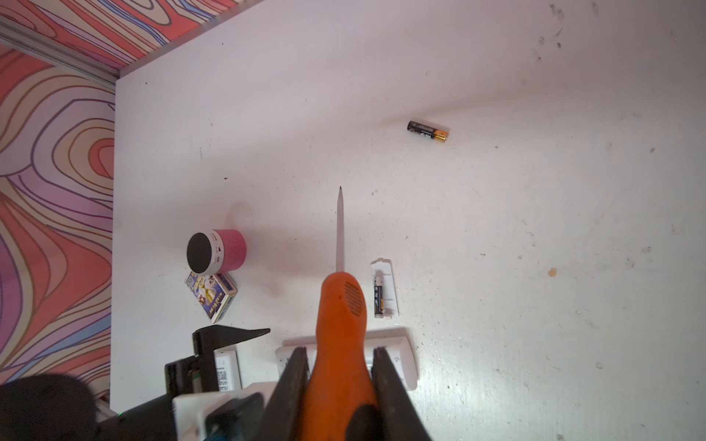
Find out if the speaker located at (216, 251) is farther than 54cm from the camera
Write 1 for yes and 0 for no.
0

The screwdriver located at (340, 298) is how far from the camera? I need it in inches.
4.0in

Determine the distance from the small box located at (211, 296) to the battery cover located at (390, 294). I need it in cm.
27.9cm

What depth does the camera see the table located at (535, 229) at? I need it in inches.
9.0in

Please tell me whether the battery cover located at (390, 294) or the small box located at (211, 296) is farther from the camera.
The small box

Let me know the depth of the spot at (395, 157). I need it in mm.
289mm

